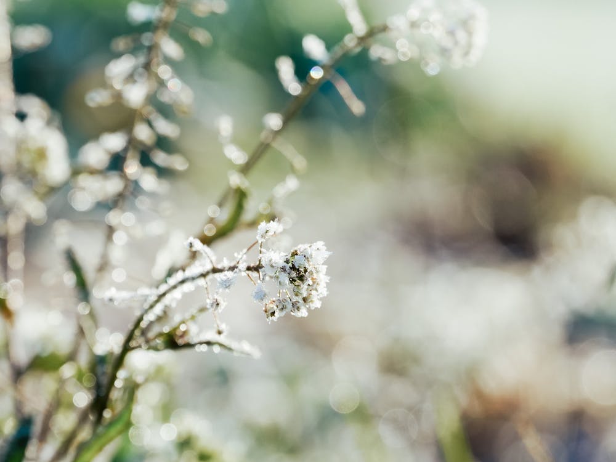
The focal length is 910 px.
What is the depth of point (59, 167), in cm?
18.3
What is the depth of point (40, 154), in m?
0.182
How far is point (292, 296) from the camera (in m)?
0.122
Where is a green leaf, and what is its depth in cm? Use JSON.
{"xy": [78, 276], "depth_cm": 15.6}
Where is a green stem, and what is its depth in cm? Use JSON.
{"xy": [295, 111], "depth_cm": 15.6}
